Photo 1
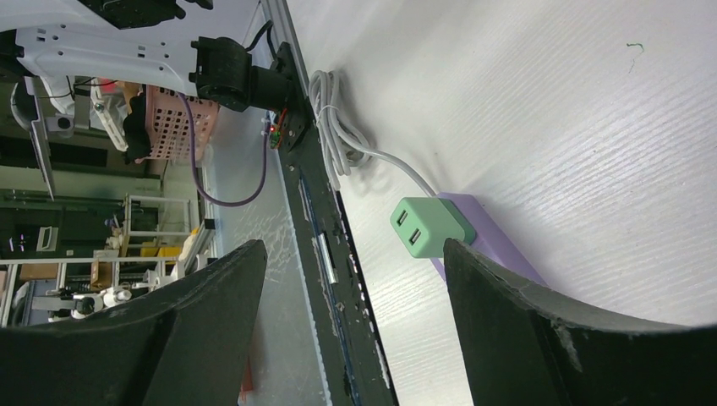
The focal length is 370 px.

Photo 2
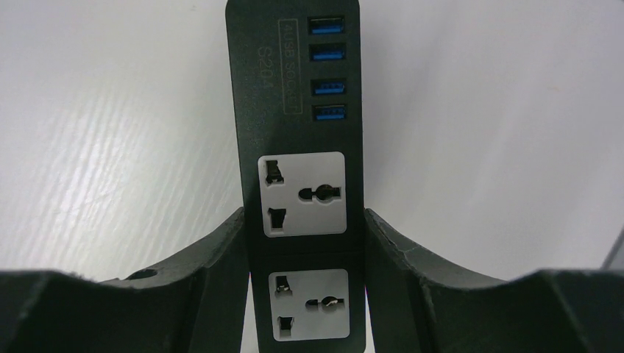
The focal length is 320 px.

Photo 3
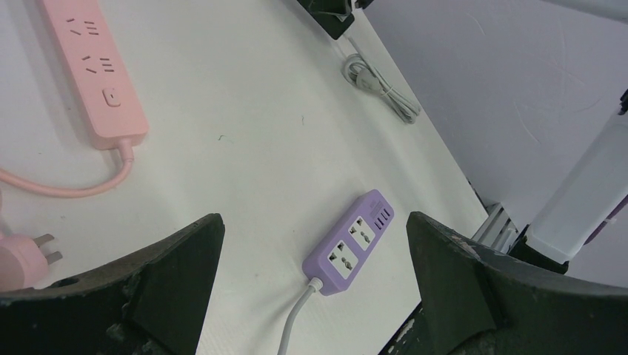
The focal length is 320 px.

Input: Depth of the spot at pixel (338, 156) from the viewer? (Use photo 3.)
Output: Depth: 475 mm.
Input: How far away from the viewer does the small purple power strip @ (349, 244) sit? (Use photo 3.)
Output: Close to 374 mm.
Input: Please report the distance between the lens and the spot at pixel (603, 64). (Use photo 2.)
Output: It's about 215 mm away.
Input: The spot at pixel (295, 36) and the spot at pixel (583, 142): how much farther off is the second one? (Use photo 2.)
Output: Roughly 110 mm farther from the camera.
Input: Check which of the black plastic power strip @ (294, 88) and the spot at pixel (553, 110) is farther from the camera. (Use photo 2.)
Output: The spot at pixel (553, 110) is deeper.
